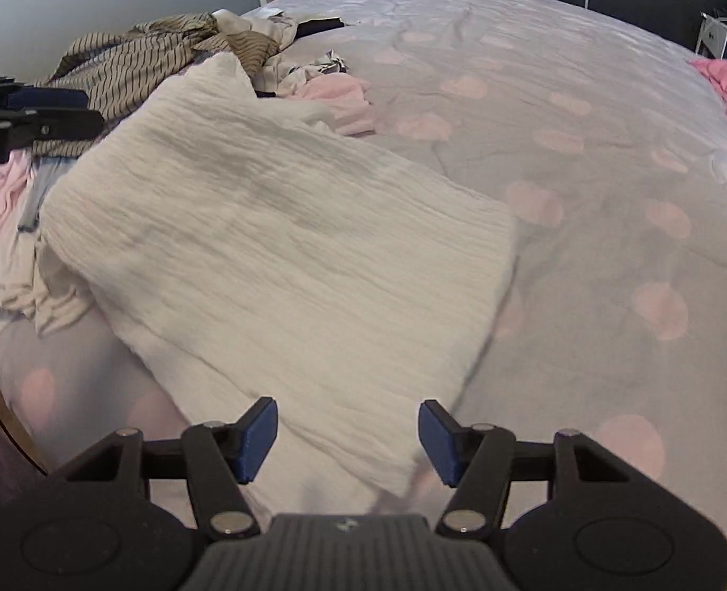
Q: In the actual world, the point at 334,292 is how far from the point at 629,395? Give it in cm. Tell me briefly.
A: ~26.1 centimetres
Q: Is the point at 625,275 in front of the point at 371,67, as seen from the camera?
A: Yes.
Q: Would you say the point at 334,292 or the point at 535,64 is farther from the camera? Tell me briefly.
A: The point at 535,64 is deeper.
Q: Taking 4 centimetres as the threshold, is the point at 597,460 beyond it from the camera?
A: Yes.
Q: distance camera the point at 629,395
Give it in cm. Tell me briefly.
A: Estimated at 26.2 centimetres.
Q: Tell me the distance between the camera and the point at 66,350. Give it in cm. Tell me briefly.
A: I'd say 33.7 centimetres.
